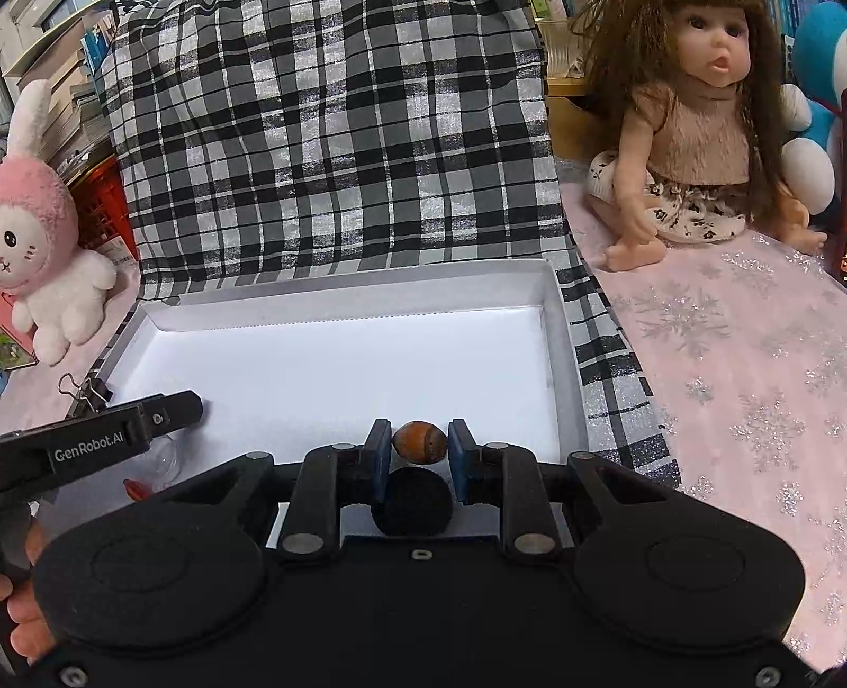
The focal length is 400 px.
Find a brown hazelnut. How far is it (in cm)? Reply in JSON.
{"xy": [419, 443], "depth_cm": 15.3}
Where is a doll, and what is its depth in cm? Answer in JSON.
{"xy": [686, 80], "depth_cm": 16.9}
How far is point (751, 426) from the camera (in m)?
0.139
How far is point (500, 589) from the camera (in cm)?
4.7
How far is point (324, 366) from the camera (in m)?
0.214
